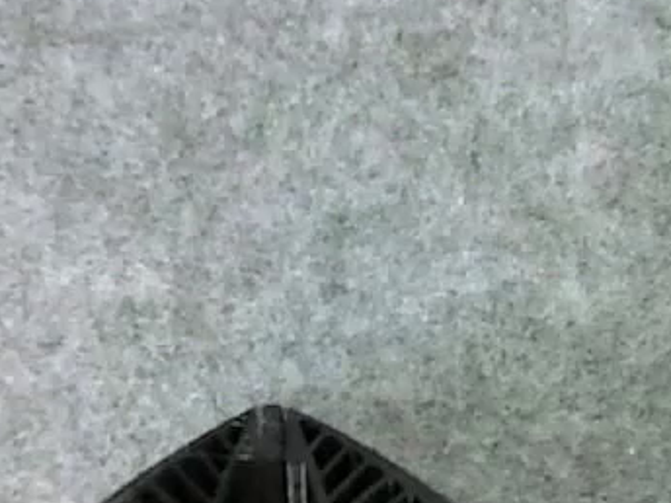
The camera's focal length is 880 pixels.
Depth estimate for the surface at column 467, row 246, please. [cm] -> Roughly 6.9cm.
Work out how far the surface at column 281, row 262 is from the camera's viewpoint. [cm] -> Roughly 7.0cm.
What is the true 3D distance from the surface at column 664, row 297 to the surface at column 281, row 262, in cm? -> Roughly 2.9cm.
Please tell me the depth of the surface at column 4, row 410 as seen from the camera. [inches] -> Roughly 2.8in.
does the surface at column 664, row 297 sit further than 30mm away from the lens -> Yep.
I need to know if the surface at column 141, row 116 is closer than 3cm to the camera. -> Nope.
